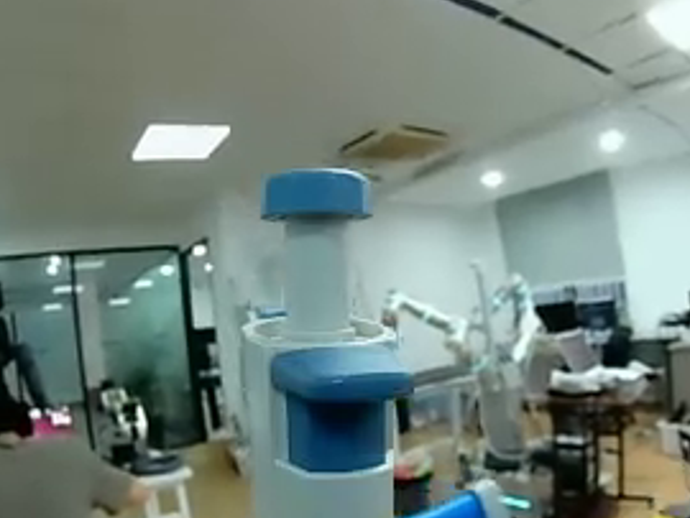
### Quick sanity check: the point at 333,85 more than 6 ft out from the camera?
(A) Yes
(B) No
(A)

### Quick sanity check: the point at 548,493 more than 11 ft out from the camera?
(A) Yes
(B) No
(B)

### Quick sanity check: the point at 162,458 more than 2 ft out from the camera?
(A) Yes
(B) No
(A)

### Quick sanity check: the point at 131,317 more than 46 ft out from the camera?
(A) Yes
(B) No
(B)

